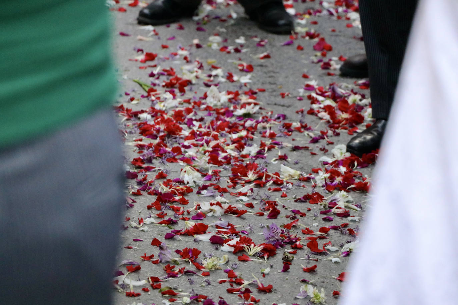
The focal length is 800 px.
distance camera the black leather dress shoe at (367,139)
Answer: 2.83 m.
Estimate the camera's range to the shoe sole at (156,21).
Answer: 4.16 m.
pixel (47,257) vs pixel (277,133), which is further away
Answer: Pixel (277,133).
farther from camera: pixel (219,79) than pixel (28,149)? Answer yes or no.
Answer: Yes.
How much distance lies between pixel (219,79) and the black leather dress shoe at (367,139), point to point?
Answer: 0.88 m.
